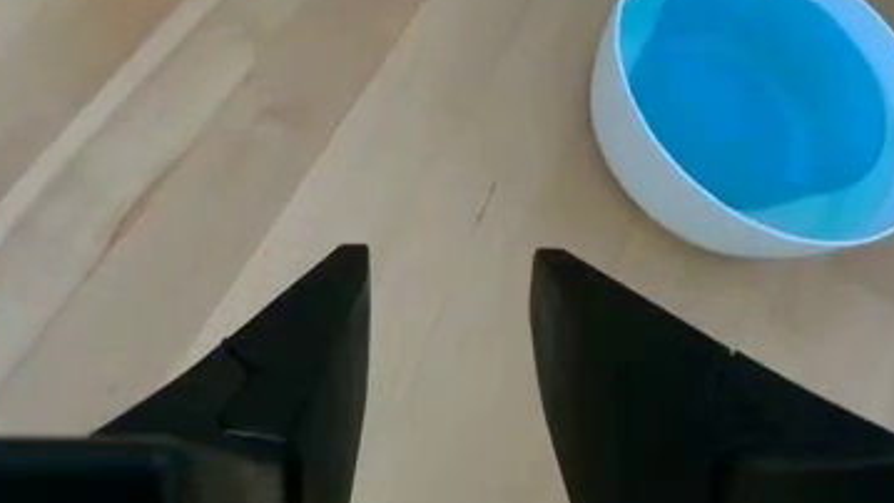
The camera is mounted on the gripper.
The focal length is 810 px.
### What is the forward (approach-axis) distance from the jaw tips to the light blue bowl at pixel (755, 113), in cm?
~29 cm

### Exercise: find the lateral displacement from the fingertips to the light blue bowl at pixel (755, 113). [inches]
7 in to the right

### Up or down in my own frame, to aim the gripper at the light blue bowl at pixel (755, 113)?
down

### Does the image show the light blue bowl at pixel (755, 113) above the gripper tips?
yes

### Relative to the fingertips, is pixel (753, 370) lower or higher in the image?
lower

